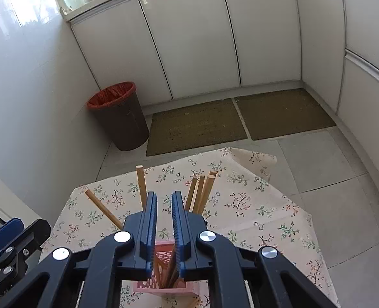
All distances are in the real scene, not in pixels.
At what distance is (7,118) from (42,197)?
30.1 centimetres

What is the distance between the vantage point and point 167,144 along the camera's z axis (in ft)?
3.217

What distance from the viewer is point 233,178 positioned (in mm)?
429

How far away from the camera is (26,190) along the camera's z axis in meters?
0.474

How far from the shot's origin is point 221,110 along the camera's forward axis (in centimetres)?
109.1

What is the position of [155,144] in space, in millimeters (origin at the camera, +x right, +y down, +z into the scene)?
(-170, -45, 998)

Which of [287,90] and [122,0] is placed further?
[287,90]

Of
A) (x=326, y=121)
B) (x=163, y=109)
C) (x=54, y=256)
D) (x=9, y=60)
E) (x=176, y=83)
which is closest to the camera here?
(x=54, y=256)

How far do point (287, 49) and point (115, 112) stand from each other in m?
0.967

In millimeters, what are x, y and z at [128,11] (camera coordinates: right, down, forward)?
(-271, -689, 746)

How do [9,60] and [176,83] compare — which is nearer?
[9,60]

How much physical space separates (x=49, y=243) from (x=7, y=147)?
323 millimetres

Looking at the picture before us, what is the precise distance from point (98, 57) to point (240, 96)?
2.792 feet

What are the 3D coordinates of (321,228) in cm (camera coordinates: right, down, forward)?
(44.5, 24.3, 52.0)

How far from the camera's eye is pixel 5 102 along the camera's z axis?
40.9 centimetres

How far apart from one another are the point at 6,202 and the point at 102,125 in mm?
675

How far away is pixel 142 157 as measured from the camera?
3.132 ft

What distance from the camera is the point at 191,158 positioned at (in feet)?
1.589

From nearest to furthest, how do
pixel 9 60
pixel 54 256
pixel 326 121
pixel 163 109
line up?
pixel 54 256 → pixel 9 60 → pixel 326 121 → pixel 163 109

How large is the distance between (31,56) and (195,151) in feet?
2.691

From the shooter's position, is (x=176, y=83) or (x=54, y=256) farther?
(x=176, y=83)

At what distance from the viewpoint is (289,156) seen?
763mm

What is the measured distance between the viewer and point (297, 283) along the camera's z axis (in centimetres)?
5.3
